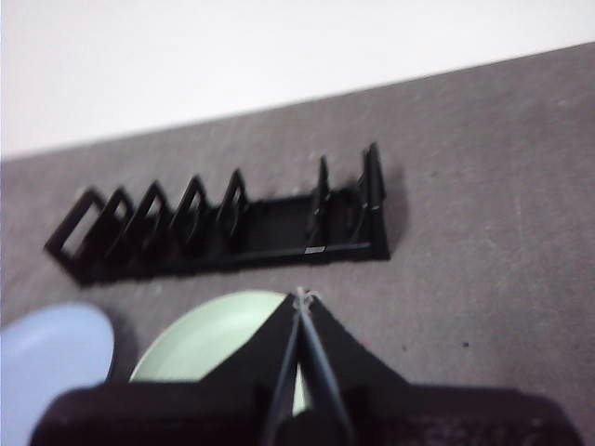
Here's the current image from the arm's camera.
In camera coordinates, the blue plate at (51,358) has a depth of 47.2 cm.
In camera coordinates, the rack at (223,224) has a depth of 48.2 cm.
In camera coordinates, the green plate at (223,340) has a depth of 43.6 cm.
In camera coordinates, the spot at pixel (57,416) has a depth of 5.2 cm.
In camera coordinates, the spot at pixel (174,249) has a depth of 54.1 cm.
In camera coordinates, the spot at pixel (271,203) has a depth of 55.4 cm.
